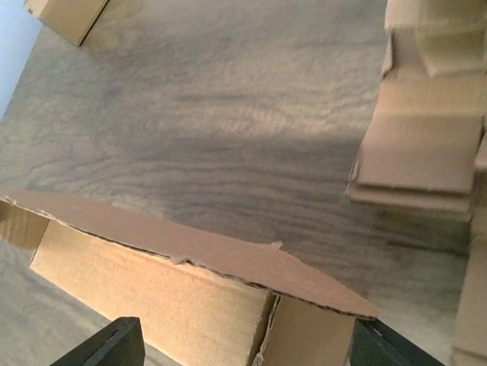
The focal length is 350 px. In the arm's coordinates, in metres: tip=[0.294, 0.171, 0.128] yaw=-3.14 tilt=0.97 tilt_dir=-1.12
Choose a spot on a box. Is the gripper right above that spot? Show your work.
Box: pixel (259, 323)
Where the gripper would land: (360, 348)
Error right in the image ≈ -0.009 m
Error up in the image ≈ 0.006 m
Image right, in the arm's axes = (cos(yaw), sin(yaw)) = (cos(-3.14), sin(-3.14)) = (-1.000, -0.002)
Image up, in the arm's axes = (-sin(yaw), cos(yaw)) = (0.002, -1.000)
Move = error right × image right + error up × image up = -0.009 × (-1.000, -0.002) + 0.006 × (0.002, -1.000) = (0.009, -0.006) m
New position = tip + move = (0.294, 0.171) + (0.009, -0.006) = (0.303, 0.165) m
Distance to move = √(0.009² + (-0.006)²) = 0.011 m
Lined up (within 0.02 m)? 0.011 < 0.02, so yes
